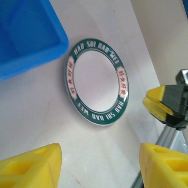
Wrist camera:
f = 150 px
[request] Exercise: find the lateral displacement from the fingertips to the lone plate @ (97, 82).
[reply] Left by 3 mm
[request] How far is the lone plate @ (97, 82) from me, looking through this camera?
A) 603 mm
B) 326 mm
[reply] B) 326 mm
